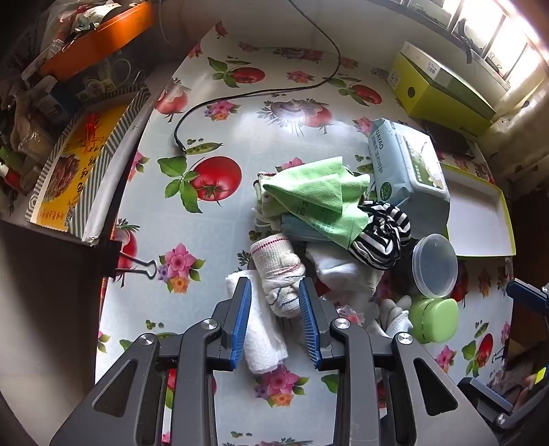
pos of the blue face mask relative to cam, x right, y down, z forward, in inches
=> [0.9, 0.0, 8.4]
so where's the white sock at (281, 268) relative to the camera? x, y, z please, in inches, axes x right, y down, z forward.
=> [0.3, 1.4, 7.4]
